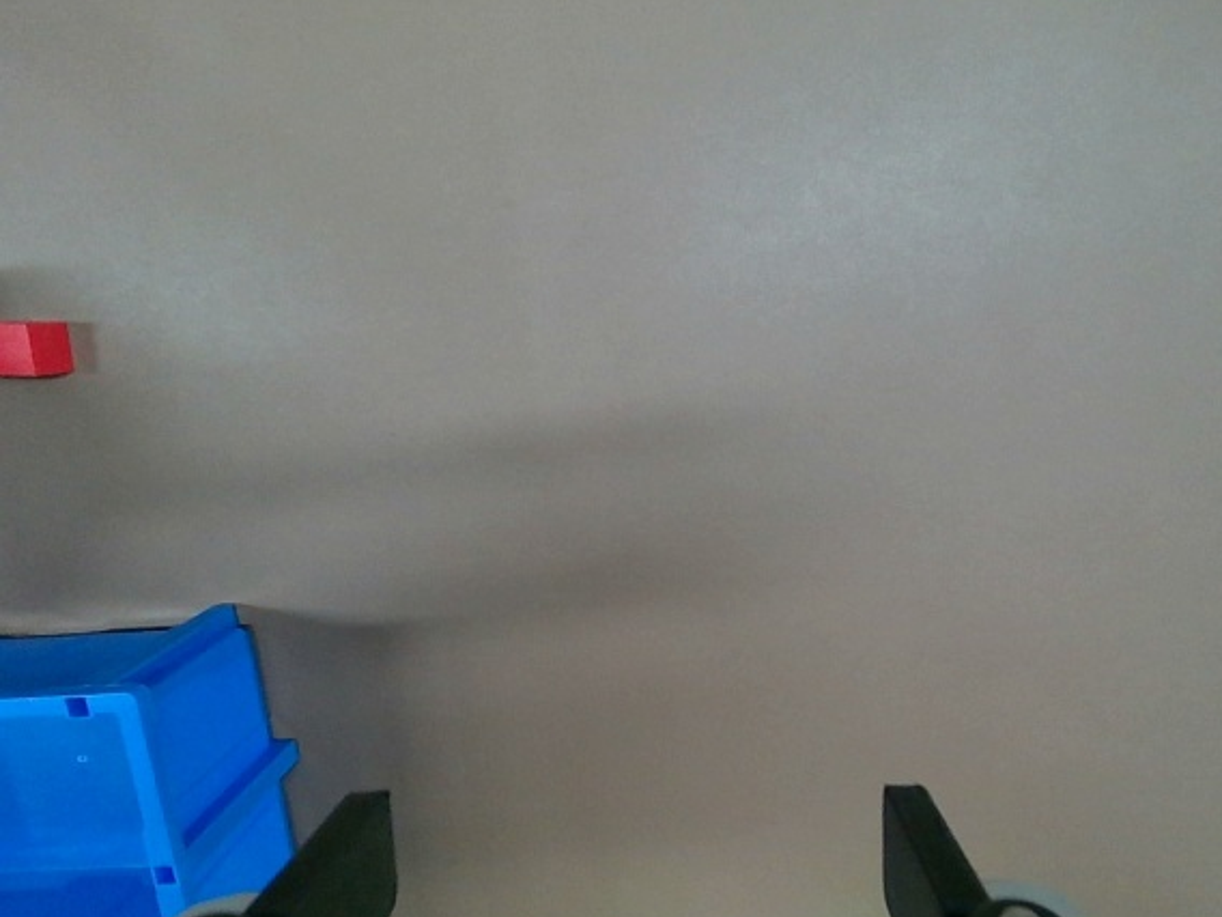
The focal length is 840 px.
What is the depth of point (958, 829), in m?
0.641
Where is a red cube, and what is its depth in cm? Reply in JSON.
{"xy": [35, 347], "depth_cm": 55.9}
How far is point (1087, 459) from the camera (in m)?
0.568
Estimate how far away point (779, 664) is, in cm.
61.7
